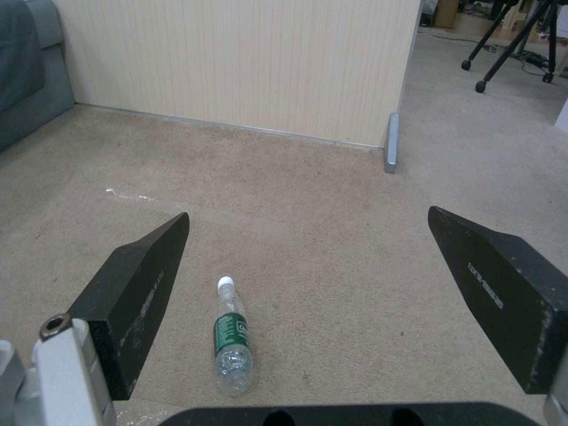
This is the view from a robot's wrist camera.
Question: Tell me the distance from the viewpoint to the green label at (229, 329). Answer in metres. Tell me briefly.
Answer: In camera coordinates, the green label at (229, 329) has a depth of 0.475 m.

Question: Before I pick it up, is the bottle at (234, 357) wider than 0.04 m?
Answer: yes

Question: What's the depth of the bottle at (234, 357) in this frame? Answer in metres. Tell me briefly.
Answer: In this image, the depth of the bottle at (234, 357) is roughly 0.449 m.

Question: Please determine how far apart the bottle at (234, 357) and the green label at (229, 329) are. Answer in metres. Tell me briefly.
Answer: The Euclidean distance from the bottle at (234, 357) to the green label at (229, 329) measures 0.038 m.

